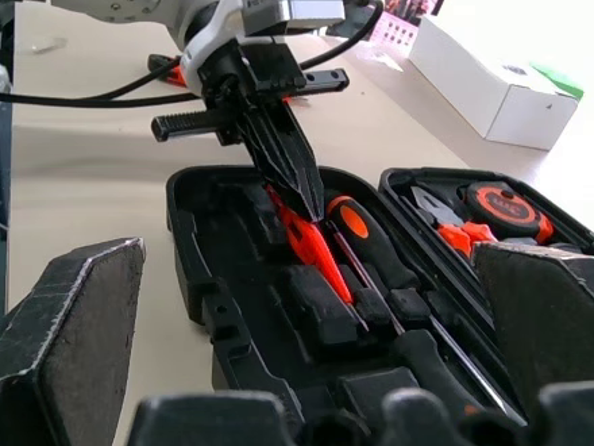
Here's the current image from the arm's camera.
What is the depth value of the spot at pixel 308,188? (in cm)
approx. 30.2 cm

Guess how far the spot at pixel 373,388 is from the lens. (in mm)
approx. 225 mm

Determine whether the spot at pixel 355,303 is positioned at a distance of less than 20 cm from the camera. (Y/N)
N

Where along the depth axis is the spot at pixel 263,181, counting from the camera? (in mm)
approx. 320 mm

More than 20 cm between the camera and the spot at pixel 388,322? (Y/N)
Y

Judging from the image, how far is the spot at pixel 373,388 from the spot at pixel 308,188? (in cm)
approx. 12.0 cm

